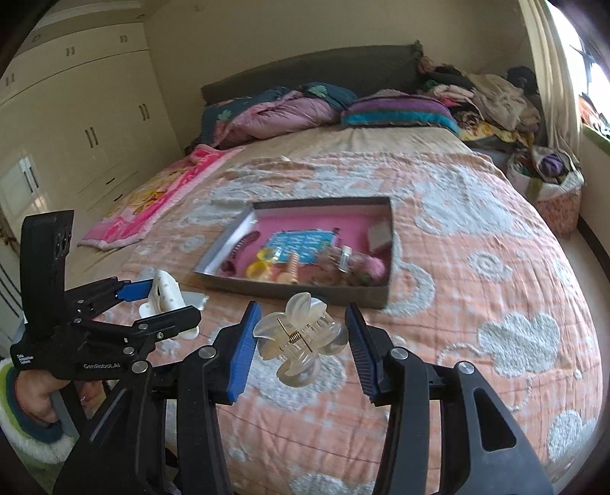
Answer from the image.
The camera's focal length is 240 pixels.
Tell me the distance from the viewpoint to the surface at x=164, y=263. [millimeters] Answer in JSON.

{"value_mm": 466}

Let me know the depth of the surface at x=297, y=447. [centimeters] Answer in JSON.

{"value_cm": 17.1}

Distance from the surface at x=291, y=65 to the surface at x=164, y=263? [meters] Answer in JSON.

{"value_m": 2.040}

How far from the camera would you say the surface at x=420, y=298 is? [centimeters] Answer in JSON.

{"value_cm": 26.9}

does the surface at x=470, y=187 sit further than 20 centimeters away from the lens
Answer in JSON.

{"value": true}

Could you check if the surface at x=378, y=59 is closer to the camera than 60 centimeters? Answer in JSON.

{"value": false}

